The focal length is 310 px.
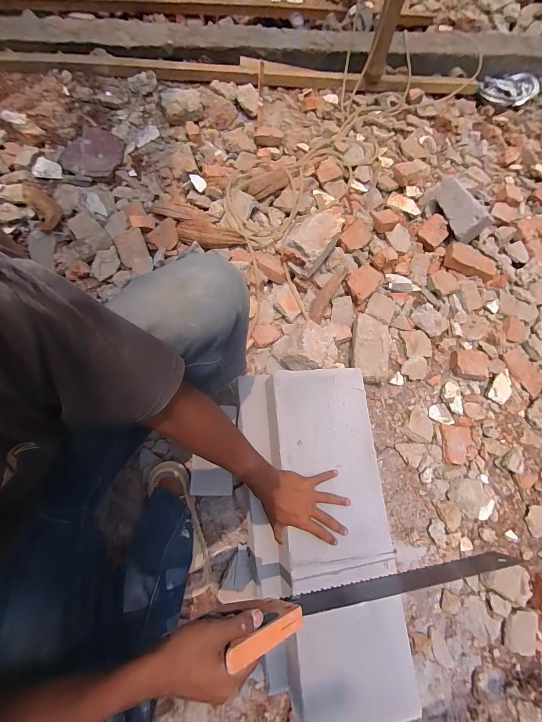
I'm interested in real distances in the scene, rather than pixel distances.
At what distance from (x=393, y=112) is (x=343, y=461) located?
137.5 cm

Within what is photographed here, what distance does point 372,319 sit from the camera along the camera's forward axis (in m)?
0.900

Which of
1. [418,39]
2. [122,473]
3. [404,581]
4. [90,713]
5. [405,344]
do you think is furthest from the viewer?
[418,39]

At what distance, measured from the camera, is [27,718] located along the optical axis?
0.293 meters

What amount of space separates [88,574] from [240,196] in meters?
1.042

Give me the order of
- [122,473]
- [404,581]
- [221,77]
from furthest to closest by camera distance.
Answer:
[221,77] → [122,473] → [404,581]

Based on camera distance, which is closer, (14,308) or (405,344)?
(14,308)

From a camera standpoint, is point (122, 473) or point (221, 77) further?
point (221, 77)

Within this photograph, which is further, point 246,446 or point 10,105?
point 10,105

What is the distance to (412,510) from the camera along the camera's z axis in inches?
31.44

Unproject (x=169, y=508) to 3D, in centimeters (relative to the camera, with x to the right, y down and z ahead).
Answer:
(-20.5, 29.7, 63.6)

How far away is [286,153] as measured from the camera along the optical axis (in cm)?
113.7

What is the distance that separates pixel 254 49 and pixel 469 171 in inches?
38.30

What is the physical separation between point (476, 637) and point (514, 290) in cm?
98.4

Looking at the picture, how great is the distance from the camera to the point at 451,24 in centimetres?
147.2

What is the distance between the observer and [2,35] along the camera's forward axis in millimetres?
1077

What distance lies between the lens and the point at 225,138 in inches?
43.93

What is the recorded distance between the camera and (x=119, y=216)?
96.7 centimetres

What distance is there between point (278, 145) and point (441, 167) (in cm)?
61.7

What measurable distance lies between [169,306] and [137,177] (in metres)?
0.947

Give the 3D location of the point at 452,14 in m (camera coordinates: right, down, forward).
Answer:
(0.862, -1.644, 1.493)

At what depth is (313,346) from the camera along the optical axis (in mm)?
819

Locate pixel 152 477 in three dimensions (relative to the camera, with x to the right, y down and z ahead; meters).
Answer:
(-0.269, 0.265, 0.716)
